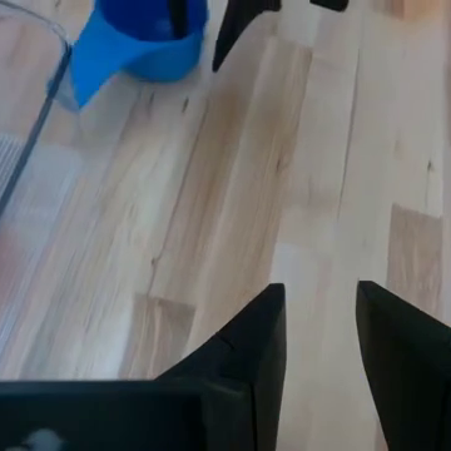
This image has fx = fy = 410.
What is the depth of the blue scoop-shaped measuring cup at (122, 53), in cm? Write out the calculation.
Real size ≈ 9.6 cm
Opposite edges: (72, 53), (199, 53)
Apparent size = 199 - 72 = 127 px
Distance from the camera = focal length * real size / apparent size = 410 * 9.6 / 127 = 31.0 cm
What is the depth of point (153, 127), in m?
0.315
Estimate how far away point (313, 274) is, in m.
0.298
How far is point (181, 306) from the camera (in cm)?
26.9
